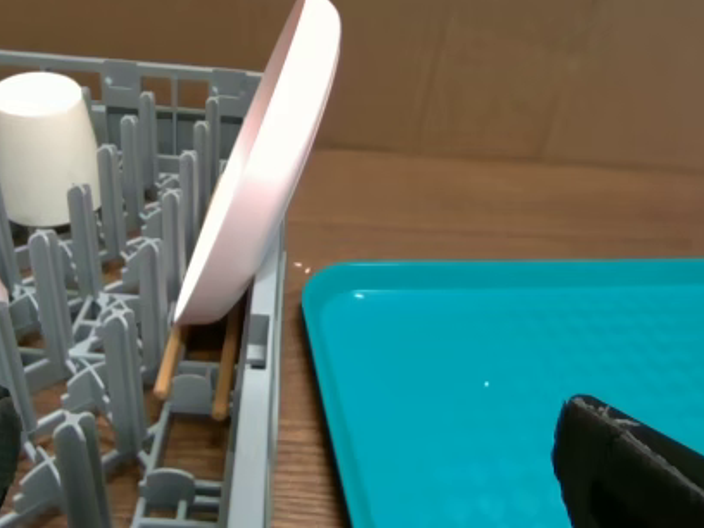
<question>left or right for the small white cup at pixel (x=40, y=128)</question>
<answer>Easy: left.</answer>
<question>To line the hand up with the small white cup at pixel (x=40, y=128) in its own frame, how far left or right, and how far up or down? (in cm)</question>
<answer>You'd move 15.4 cm left and 3.0 cm down.</answer>
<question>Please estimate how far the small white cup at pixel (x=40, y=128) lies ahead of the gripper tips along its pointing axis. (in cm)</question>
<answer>26.4 cm ahead.</answer>
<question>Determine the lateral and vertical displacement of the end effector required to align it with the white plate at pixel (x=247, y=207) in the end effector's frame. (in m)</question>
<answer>You'd move 0.016 m left and 0.021 m down.</answer>
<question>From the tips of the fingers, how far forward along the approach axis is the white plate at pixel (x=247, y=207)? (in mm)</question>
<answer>128 mm along the approach axis.</answer>
